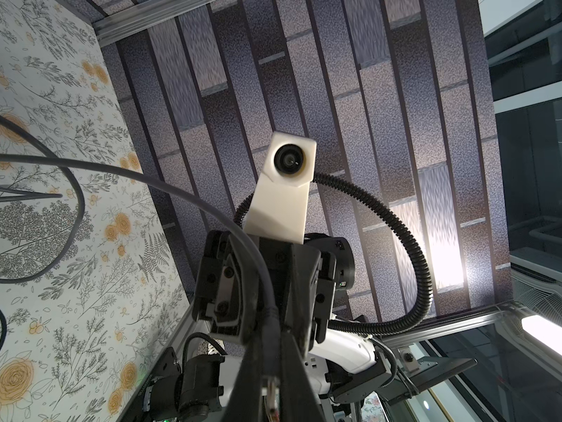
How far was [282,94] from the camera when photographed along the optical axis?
642 mm

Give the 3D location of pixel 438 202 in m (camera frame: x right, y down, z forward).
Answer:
(0.439, -0.022, 0.693)

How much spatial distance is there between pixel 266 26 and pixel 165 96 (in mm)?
323

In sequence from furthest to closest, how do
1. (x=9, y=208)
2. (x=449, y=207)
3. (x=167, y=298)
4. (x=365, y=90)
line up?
(x=449, y=207), (x=365, y=90), (x=167, y=298), (x=9, y=208)

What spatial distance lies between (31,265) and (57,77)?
0.322 meters

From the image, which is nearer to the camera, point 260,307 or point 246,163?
point 260,307

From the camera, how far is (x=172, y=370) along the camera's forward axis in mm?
507

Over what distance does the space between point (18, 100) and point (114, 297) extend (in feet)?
1.063

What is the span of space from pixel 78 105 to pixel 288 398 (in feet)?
1.943

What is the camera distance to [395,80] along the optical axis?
639 mm

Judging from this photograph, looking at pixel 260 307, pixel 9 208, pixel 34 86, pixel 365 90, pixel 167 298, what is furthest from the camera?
pixel 365 90

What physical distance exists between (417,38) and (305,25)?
0.940 ft

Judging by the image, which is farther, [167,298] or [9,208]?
[167,298]

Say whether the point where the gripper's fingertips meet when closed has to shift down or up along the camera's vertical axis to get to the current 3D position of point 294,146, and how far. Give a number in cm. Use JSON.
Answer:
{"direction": "up", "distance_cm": 9.3}

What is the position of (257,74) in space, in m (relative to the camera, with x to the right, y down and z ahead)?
(-0.064, -0.346, 0.634)

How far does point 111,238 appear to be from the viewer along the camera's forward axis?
0.441m

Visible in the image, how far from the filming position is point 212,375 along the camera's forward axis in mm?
72

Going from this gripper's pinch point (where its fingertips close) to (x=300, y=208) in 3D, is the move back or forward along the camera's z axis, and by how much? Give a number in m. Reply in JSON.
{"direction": "forward", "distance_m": 0.079}

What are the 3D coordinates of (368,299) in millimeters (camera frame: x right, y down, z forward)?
(267, 254, 744)

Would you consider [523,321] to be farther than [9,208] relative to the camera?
Yes

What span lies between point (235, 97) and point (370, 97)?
36.2cm

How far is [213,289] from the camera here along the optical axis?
0.569ft

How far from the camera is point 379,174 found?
26.69 inches

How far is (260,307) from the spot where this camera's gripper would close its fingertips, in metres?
0.038

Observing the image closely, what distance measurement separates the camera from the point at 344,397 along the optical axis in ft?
1.236

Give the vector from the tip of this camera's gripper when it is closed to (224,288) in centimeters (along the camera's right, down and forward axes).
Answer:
(-3.6, 0.2, 7.4)

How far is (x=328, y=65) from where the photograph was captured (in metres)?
0.633
